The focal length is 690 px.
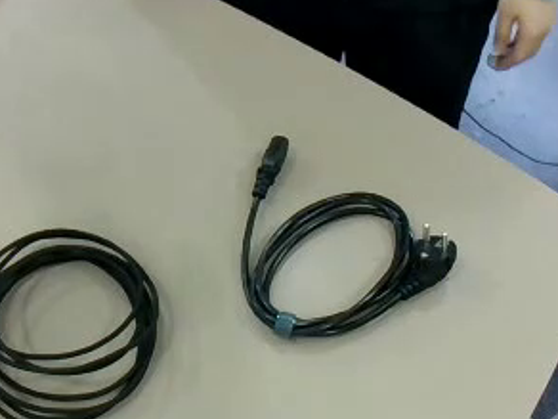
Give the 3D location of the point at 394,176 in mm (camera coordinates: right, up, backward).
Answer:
(105, 30, -627)

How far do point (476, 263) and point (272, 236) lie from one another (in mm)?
179

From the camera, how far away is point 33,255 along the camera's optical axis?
0.54 m

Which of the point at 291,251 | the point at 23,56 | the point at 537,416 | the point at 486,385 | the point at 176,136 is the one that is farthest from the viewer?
the point at 537,416

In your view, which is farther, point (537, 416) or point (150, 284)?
point (537, 416)

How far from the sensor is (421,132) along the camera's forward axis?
659 mm

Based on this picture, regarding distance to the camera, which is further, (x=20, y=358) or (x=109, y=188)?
(x=109, y=188)

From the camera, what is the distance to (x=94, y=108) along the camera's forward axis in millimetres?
644

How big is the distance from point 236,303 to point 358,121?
0.23 m

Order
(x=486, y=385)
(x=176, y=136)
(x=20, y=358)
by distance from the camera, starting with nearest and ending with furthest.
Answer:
(x=20, y=358), (x=486, y=385), (x=176, y=136)

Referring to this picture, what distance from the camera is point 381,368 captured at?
20.48 inches

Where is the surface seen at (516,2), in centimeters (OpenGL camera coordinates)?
(27.9, 24.8, -76.4)

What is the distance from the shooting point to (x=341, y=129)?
65.2 centimetres

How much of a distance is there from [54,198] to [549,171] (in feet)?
5.21

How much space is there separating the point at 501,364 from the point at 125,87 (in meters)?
0.43

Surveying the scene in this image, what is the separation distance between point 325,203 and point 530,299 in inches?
7.68

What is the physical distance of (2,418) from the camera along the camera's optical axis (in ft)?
1.53

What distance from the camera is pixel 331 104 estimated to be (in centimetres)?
67.0

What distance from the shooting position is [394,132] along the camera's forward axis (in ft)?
2.15

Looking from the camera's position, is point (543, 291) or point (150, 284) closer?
point (150, 284)

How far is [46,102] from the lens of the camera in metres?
0.64

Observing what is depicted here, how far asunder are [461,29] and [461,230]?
0.39 metres

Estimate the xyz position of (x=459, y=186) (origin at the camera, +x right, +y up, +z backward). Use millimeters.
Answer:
(167, 23, -628)
